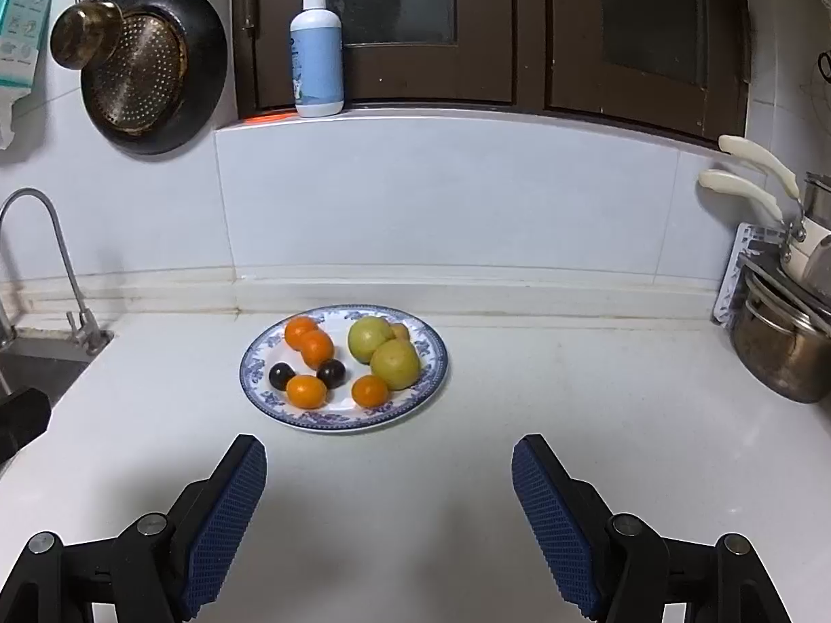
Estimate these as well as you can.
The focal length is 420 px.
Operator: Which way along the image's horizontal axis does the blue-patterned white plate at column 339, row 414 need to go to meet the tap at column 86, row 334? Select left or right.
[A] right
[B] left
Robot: [B] left
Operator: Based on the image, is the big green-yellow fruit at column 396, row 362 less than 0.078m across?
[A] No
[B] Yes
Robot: [B] Yes
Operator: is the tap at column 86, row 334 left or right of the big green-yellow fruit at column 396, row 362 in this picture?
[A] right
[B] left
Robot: [B] left
